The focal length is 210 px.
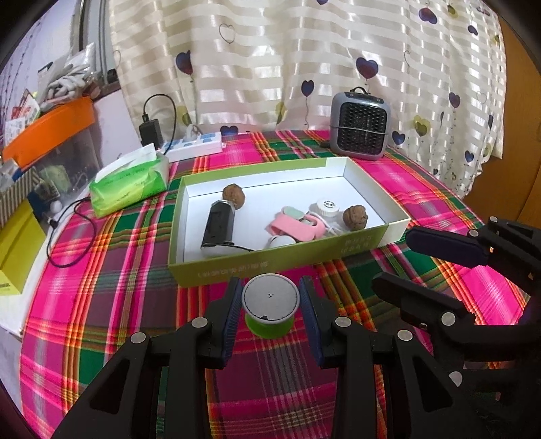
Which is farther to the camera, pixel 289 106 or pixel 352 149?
pixel 289 106

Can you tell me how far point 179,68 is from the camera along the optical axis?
1.180ft

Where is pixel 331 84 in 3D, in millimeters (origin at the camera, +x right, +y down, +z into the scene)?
(155, -351, 441)

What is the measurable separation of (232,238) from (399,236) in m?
0.188

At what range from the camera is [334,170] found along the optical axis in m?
0.305

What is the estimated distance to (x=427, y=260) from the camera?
18.7 centimetres

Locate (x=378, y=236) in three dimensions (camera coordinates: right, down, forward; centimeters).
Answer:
(11.0, 1.7, 19.1)

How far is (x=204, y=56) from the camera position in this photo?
0.330 m

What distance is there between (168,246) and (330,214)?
184 millimetres

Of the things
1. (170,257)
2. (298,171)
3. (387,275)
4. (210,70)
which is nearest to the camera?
(387,275)

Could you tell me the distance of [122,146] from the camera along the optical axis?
0.442 meters

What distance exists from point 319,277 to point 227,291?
0.344 feet

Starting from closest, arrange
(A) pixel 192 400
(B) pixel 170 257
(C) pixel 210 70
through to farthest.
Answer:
1. (A) pixel 192 400
2. (B) pixel 170 257
3. (C) pixel 210 70

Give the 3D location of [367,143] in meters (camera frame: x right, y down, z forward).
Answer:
(0.188, -0.150, 0.356)

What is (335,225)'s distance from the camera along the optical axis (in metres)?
0.226

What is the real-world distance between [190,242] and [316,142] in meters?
0.369

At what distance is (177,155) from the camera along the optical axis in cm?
38.6

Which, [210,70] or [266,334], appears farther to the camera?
[210,70]

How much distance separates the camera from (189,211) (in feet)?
0.832

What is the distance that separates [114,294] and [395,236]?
30.8 cm

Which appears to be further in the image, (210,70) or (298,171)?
(210,70)

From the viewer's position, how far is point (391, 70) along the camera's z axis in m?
0.386

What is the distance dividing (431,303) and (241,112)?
517 millimetres
